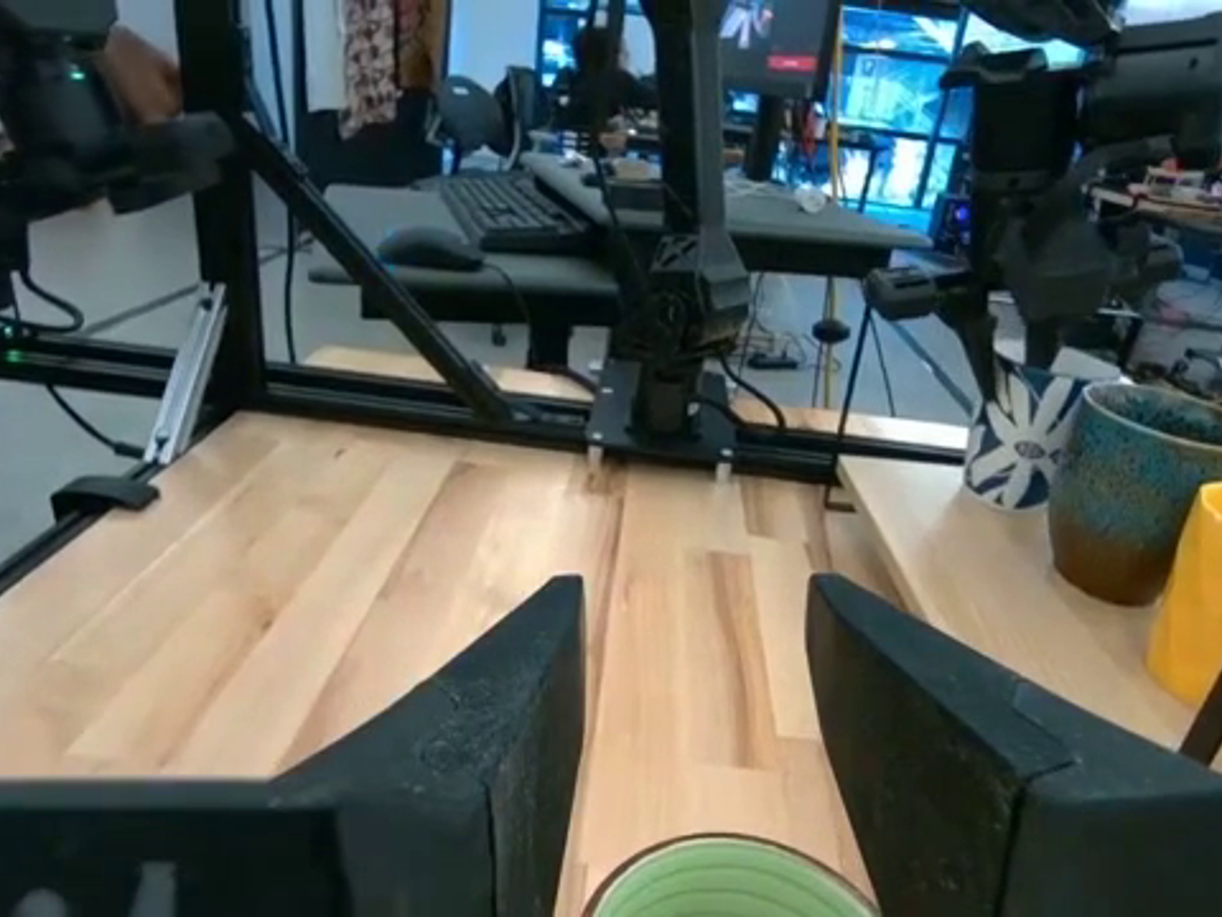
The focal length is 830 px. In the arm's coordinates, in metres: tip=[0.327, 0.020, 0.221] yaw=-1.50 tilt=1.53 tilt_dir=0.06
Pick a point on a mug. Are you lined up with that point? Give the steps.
Mug: at (1157, 444)
Going straight down, the gripper lands: below the picture
Offset right in the picture ≈ 0.289 m
Offset up in the picture ≈ 0.321 m
Picture right, in the arm's axes = (cos(yaw), sin(yaw)) = (cos(-1.50), sin(-1.50)) = (0.071, -0.997)
Picture up, in the arm's axes = (-sin(yaw), cos(yaw)) = (0.997, 0.071)
Move = offset right · picture right + offset up · picture up = 0.289 · (0.071, -0.997) + 0.321 · (0.997, 0.071) = (0.341, -0.265) m
Target = tip + move = (0.327, 0.020) + (0.341, -0.265) = (0.668, -0.245) m
Length of the move = √(0.341² + (-0.265)²) = 0.432 m
Lined up (within 0.02 m)? 0.432 ≥ 0.02, so no
